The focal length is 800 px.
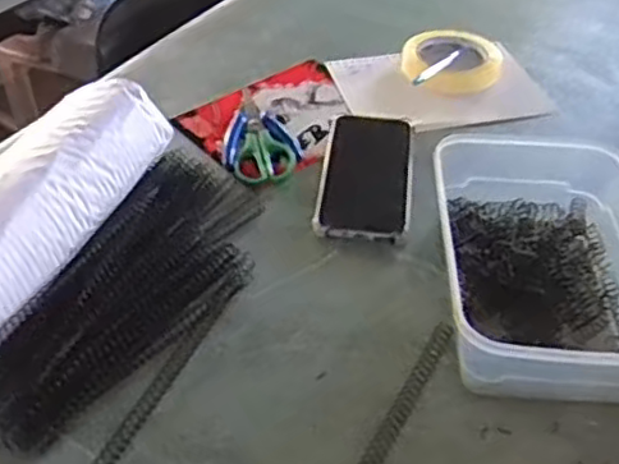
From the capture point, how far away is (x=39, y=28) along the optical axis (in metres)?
1.464

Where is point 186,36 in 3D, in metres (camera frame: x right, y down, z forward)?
(-0.149, -0.236, 0.945)

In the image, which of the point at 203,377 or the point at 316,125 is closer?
the point at 203,377

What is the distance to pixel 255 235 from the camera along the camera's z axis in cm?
66.9

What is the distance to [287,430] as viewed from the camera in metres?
0.546

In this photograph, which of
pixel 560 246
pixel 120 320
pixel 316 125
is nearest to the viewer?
pixel 120 320

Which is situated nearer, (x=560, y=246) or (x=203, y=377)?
(x=203, y=377)

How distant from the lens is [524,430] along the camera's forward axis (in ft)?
1.808

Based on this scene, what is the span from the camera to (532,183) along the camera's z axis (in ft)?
2.288

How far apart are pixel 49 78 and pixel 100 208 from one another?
1200mm

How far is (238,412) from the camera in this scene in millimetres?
552

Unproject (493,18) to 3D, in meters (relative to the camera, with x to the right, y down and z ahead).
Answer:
(0.232, -0.271, 0.998)

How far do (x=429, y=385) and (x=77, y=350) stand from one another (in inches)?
9.83

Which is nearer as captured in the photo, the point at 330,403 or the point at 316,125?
the point at 330,403

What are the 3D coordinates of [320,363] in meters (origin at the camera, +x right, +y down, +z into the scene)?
(0.007, 0.095, 0.590)

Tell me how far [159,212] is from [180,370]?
5.54 inches

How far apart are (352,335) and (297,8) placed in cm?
53.9

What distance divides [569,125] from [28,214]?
0.540 m

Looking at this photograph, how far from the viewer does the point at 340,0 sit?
1.015 metres

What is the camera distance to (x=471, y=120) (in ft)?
2.743

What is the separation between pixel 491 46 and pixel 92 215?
1.708 feet

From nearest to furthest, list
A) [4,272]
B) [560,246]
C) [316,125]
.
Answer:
[4,272] → [560,246] → [316,125]

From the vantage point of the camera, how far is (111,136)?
629 millimetres
